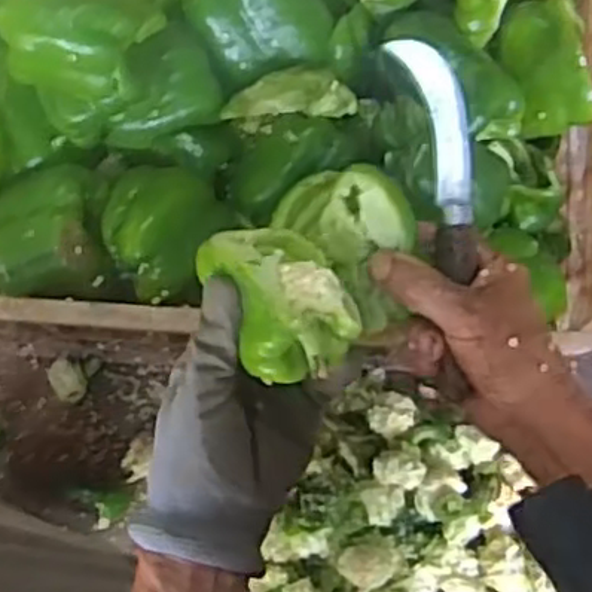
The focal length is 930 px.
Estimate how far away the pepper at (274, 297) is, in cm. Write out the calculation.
Edge pixels: (247, 229), (322, 379)
Physical size ≈ 7.6 cm
Size in pixels = √((322 - 247)² + (379 - 229)²) = 168 px
Depth = focal length · physical size / size in pixels = 930 · 7.6 / 168 = 42.1 cm
